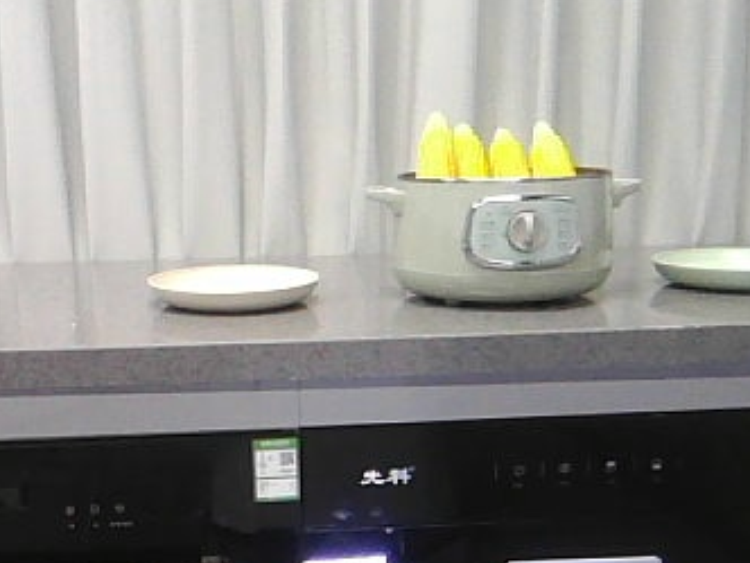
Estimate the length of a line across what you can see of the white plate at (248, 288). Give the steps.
Actual span: about 17.2 cm
Opposite edges: (152, 288), (312, 288)
Span in pixels = 312 - 152 = 160 px
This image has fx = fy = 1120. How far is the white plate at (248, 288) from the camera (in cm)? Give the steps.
Depth = focal length * actual span / span in pixels = 1120 * 17.2 / 160 = 120.4 cm
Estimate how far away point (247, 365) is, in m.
1.062
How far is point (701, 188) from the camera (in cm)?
166.2
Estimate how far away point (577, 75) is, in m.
1.628
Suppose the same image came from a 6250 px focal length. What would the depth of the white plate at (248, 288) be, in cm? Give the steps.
Depth = focal length * actual span / span in pixels = 6250 * 17.2 / 160 = 671.9 cm
